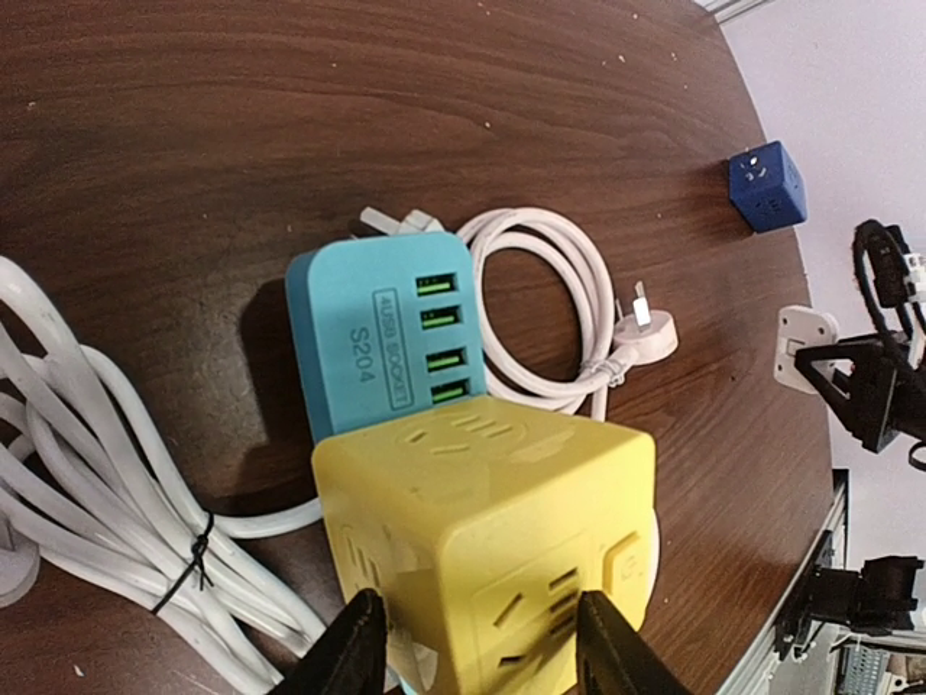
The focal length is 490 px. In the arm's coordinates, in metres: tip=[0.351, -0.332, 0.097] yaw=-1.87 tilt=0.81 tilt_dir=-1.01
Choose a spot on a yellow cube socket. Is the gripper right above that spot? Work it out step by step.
Yellow cube socket: pixel (485, 537)
Going straight down, the gripper lands at: (480, 615)
Gap right in the image ≈ -0.010 m
Gap up in the image ≈ 0.021 m
Image right, in the arm's axes = (cos(yaw), sin(yaw)) = (cos(-1.87), sin(-1.87)) = (-0.295, -0.956)
Image up, in the arm's axes = (-sin(yaw), cos(yaw)) = (0.956, -0.295)
Move = gap right · image right + gap up · image up = -0.010 · (-0.295, -0.956) + 0.021 · (0.956, -0.295) = (0.023, 0.003) m
Target = tip + move = (0.351, -0.332) + (0.023, 0.003) = (0.374, -0.329) m
Length of the move = √(0.023² + 0.003²) = 0.023 m
Lined up (within 0.02 m)? 0.023 ≥ 0.02, so no
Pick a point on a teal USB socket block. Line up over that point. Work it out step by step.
Teal USB socket block: pixel (384, 340)
Going straight down, the gripper lands at: (480, 615)
Gap right in the image ≈ -0.007 m
Gap up in the image ≈ 0.064 m
Image right, in the arm's axes = (cos(yaw), sin(yaw)) = (cos(-1.87), sin(-1.87)) = (-0.295, -0.956)
Image up, in the arm's axes = (-sin(yaw), cos(yaw)) = (0.956, -0.295)
Move = gap right · image right + gap up · image up = -0.007 · (-0.295, -0.956) + 0.064 · (0.956, -0.295) = (0.063, -0.012) m
Target = tip + move = (0.351, -0.332) + (0.063, -0.012) = (0.414, -0.344) m
Length of the move = √(0.063² + (-0.012)²) = 0.064 m
Lined up before the move (within 0.02 m)? 0.064 ≥ 0.02, so no
